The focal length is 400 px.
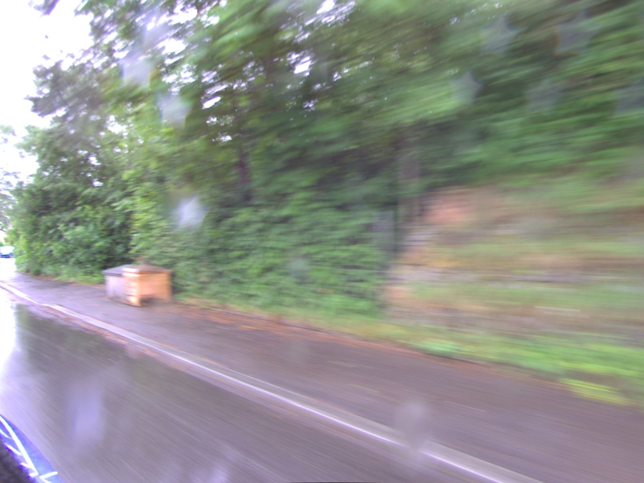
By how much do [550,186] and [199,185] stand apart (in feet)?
24.0

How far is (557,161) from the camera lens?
15.6 ft

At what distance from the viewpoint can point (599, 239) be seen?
4.14 meters

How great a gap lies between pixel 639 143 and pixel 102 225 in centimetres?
1616

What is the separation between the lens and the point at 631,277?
375cm

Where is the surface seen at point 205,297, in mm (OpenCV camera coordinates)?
(-2553, 1197, 8957)

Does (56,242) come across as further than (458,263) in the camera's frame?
Yes

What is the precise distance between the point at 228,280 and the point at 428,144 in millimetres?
4879

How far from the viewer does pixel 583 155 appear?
4.51m

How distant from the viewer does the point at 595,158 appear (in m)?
4.48

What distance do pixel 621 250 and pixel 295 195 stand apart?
5719mm

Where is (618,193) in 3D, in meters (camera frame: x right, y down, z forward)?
(3.10, -0.48, 4.09)

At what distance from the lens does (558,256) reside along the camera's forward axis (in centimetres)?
423

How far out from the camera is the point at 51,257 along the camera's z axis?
17397mm

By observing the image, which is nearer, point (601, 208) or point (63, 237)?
point (601, 208)

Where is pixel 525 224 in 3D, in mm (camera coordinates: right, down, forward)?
(2431, -194, 4714)

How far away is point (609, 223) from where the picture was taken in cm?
411

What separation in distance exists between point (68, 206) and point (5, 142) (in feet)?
11.5

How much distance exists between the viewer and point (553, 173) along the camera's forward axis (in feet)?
15.6

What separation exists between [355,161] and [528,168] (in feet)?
9.42

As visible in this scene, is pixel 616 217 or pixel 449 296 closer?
pixel 616 217

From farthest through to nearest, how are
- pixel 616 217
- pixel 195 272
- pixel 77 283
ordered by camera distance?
pixel 77 283, pixel 195 272, pixel 616 217

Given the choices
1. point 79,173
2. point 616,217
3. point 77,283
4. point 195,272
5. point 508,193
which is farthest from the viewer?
point 79,173
